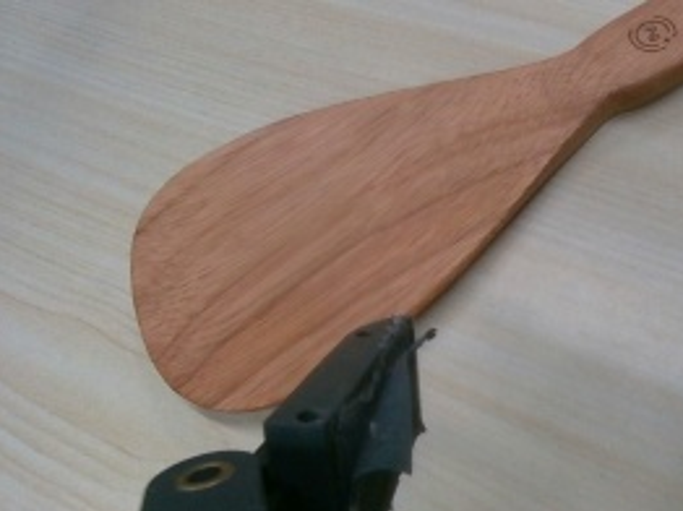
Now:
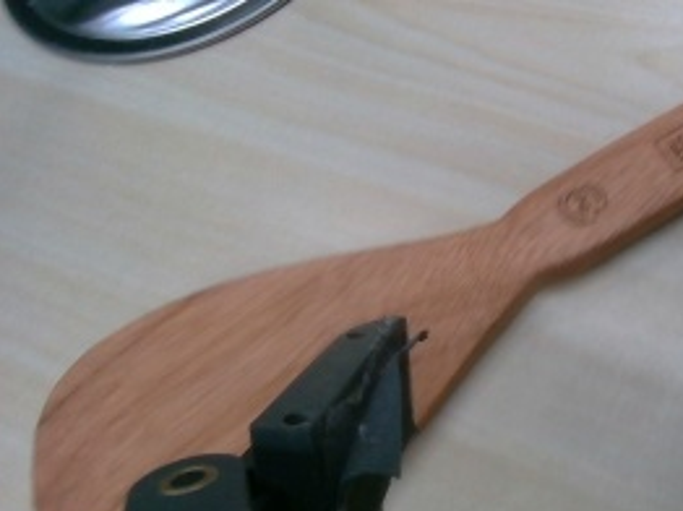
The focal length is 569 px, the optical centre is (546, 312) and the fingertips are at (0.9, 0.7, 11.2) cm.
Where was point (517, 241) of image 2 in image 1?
[590, 67]
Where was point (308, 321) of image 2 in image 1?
[388, 144]
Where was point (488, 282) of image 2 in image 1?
[563, 104]
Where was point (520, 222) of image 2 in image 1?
[592, 51]
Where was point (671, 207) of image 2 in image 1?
out of view
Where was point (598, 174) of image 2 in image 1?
[669, 6]
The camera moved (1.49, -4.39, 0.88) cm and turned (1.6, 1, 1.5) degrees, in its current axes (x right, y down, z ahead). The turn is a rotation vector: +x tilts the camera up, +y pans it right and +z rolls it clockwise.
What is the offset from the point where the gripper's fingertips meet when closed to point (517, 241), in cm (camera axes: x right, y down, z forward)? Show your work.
Same point in image 1: (590, 67)
Lens distortion: small
With the camera's turn undone = (590, 67) rotated by (-1.6, -1, -1.5) degrees = (573, 85)
Parallax in y = 85 - 241 = -156 px
Pixels from centre = 85 - 312 = -227 px
Depth = (focal length · move down - pixels from centre · move ahead) / parallax = (569 · (-4.39) - (-227) · 0.88) / (-156) = (-2497.91 - (-199.76)) / (-156) = -2298.15 / (-156) = 14.7 cm
Right of the camera = (x - centre x) · depth / focal length = (517 - 546) · 14.7 / 569 = -0.7 cm
Down from the camera = (y - centre y) · depth / focal length = (241 - 312) · 14.7 / 569 = -1.8 cm
Offset = (right, down, depth) - fingertips = (-0.7, -1.8, 14.7) - (0.9, 0.7, 11.2) = (-1.6, -2.5, 3.5) cm
Between the fingers? no
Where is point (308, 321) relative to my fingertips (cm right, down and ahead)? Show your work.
Same point in image 1: (388, 144)
Lens distortion: small
With the camera's turn undone = (388, 144) rotated by (-1.6, -1, -1.5) degrees = (374, 165)
Parallax in y = 165 - 321 = -156 px
Pixels from centre = 165 - 312 = -147 px
Depth = (focal length · move down - pixels from centre · move ahead) / parallax = (569 · (-4.39) - (-147) · 0.88) / (-156) = (-2497.91 - (-129.36)) / (-156) = -2368.55 / (-156) = 15.2 cm
Right of the camera = (x - centre x) · depth / focal length = (308 - 546) · 15.2 / 569 = -6.4 cm
Down from the camera = (y - centre y) · depth / focal length = (321 - 312) · 15.2 / 569 = 0.2 cm
Offset = (right, down, depth) - fingertips = (-6.4, 0.2, 15.2) - (0.9, 0.7, 11.2) = (-7.3, -0.5, 4.0) cm
Between the fingers? no
